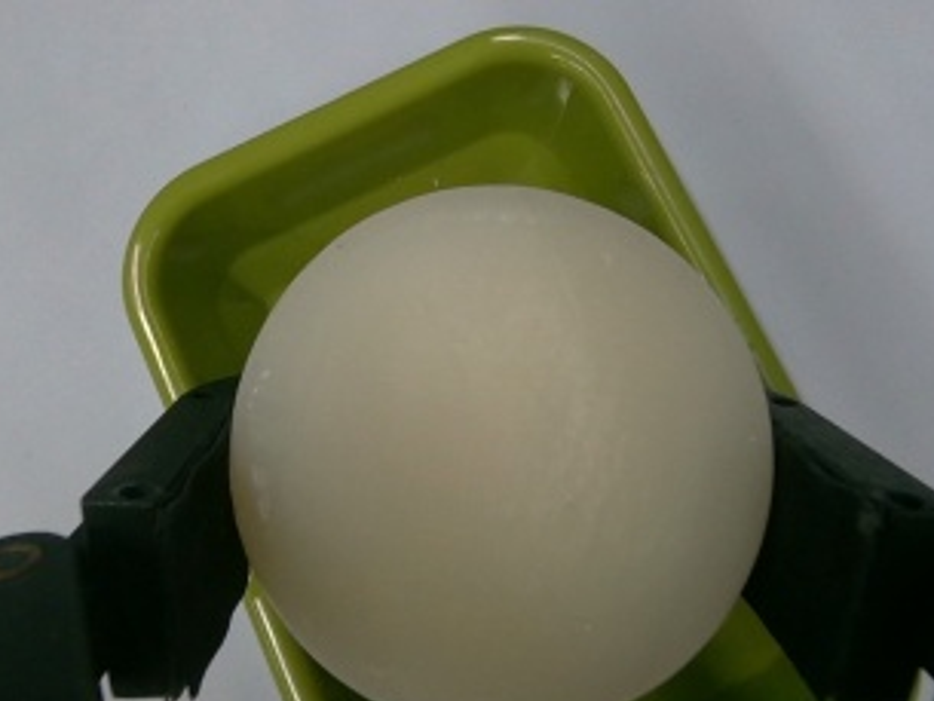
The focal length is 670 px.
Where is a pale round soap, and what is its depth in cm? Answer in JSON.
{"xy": [503, 445], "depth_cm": 6.7}
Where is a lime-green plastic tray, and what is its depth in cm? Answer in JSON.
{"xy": [509, 111], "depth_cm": 12.3}
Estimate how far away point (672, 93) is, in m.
0.145
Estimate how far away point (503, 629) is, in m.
0.066
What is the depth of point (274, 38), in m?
0.156
